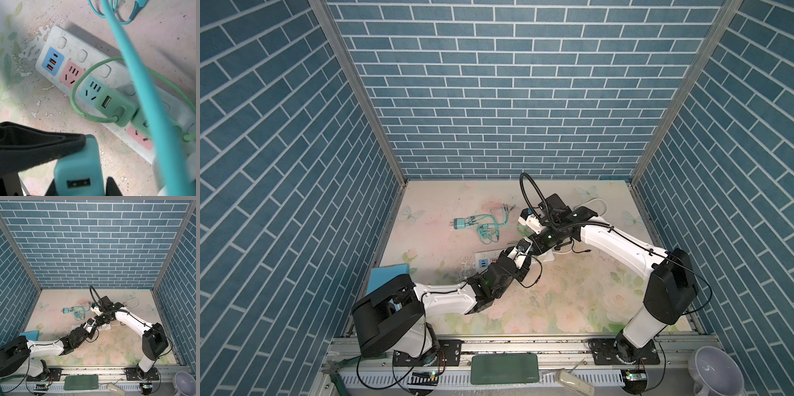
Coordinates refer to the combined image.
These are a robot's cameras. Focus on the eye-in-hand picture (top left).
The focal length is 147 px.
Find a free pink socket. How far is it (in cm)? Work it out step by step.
Location: (71, 74)
Opposite edges: (63, 83), (77, 65)
Size in pixels = √((77 − 63)² + (83 − 65)²) = 23 px
Actual size ≈ 3.4 cm
Distance from the camera = focal length × actual size / size in pixels = 147 × 3.4 / 23 = 21.7 cm
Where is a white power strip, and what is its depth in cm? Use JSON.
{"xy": [90, 62], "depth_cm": 21.3}
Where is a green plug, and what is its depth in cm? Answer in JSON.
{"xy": [114, 105], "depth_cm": 15.2}
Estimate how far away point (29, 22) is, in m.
0.301
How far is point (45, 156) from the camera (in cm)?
7.9
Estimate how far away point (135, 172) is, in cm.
21.7
